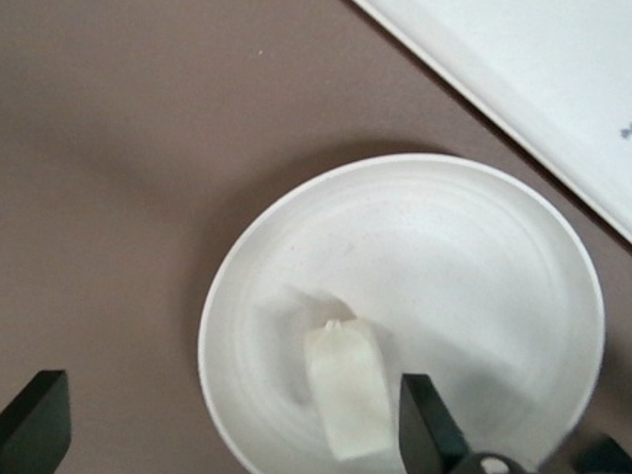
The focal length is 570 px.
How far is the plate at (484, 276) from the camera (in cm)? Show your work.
Actual size ≈ 19.6 cm
Edges: (206, 401), (591, 262)
Apparent size = √((591 − 206)² + (401 − 262)²) = 409 px
Distance = focal length × actual size / apparent size = 570 × 19.6 / 409 = 27.3 cm
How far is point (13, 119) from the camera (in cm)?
27.1
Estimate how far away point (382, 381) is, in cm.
26.7
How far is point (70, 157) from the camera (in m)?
0.276
